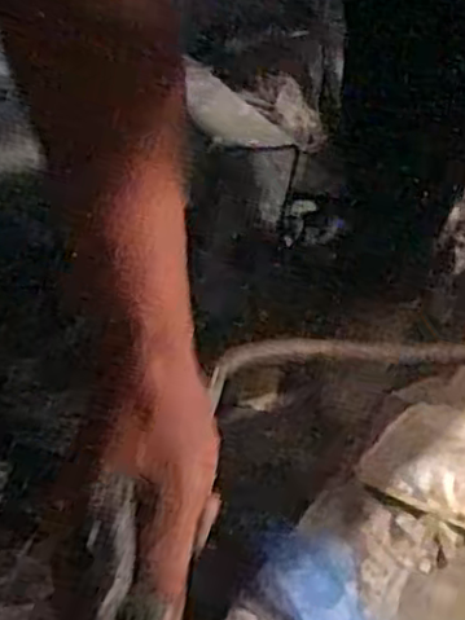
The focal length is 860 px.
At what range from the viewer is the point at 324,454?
1094 millimetres

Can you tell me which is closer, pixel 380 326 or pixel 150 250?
pixel 150 250

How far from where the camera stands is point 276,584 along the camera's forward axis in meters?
1.012

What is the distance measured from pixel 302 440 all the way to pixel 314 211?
294 mm

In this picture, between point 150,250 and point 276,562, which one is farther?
point 276,562

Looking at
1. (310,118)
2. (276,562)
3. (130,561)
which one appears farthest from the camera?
(310,118)

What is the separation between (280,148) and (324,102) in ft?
0.320

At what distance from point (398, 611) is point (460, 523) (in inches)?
4.83

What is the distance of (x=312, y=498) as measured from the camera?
1.070 meters

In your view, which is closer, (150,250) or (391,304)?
(150,250)

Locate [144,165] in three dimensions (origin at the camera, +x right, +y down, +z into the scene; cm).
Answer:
(-4.6, -7.6, 44.9)

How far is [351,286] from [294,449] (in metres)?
0.228

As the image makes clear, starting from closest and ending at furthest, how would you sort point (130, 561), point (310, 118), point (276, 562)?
1. point (130, 561)
2. point (276, 562)
3. point (310, 118)

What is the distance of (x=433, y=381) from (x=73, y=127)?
0.808 m

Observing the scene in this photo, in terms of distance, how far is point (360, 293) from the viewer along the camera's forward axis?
1.156 metres

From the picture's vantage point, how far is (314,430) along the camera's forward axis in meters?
1.106

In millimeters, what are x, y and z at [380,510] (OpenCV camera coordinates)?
(179, 242, 1058)

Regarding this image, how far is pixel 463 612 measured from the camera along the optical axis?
102.0 centimetres

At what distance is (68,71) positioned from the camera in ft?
1.346

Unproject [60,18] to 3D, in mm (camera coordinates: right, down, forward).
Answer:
(-81, -137, 403)

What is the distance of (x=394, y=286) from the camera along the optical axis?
1165 mm

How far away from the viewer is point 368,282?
115.8 centimetres

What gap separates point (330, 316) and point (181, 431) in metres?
0.715
